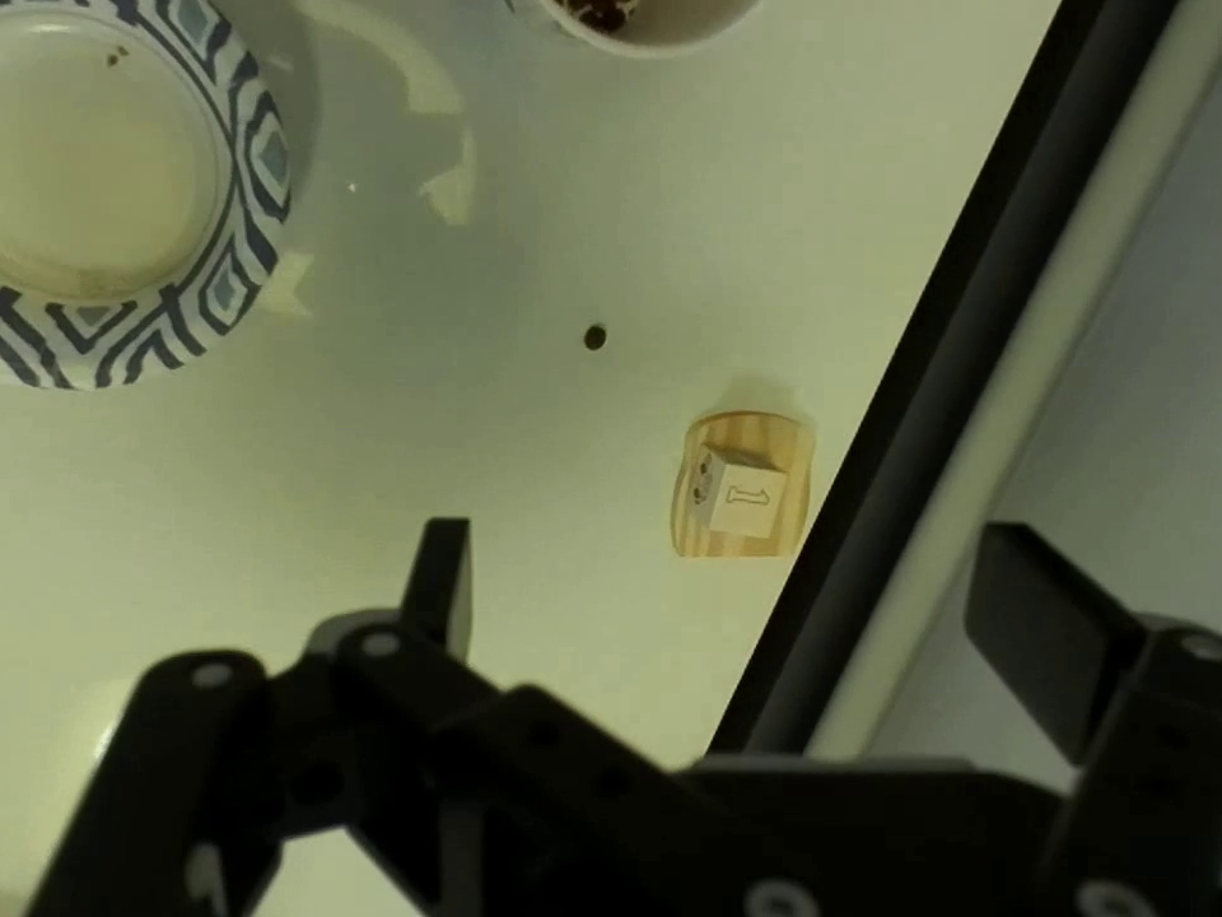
Question: Find the real distance, not the image one, between the small pale cube at pixel column 738, row 485 and the thin striped wooden slab at pixel column 773, row 437.
Answer: 44 millimeters

Question: Ignore everything else; how wide is the thin striped wooden slab at pixel column 773, row 437?
Answer: 64 millimeters

Question: To grasp the small pale cube at pixel column 738, row 485, what opening width is needed?
Answer: 38 millimeters

Question: Camera distance of the thin striped wooden slab at pixel column 773, row 437?
Answer: 431 millimeters

